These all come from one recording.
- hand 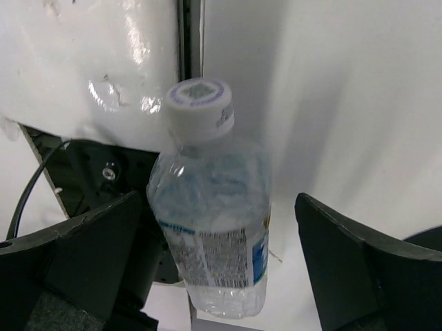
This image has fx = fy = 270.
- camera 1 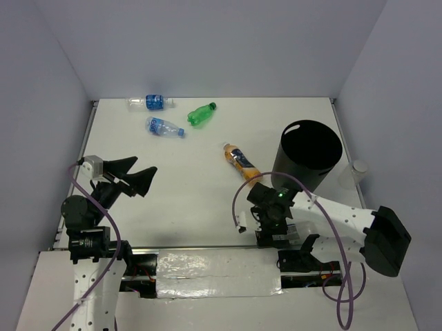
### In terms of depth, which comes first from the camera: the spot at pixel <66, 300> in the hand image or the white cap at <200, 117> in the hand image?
the spot at pixel <66, 300> in the hand image

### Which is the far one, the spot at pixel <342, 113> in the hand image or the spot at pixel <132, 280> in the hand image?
the spot at pixel <132, 280> in the hand image

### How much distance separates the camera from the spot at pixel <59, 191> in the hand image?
25.0 cm

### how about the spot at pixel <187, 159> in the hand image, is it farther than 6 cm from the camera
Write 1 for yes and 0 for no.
1

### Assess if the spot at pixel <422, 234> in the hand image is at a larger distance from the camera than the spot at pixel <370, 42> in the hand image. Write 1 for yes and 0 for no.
1

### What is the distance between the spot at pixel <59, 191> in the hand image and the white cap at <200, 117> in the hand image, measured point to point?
20.6 cm

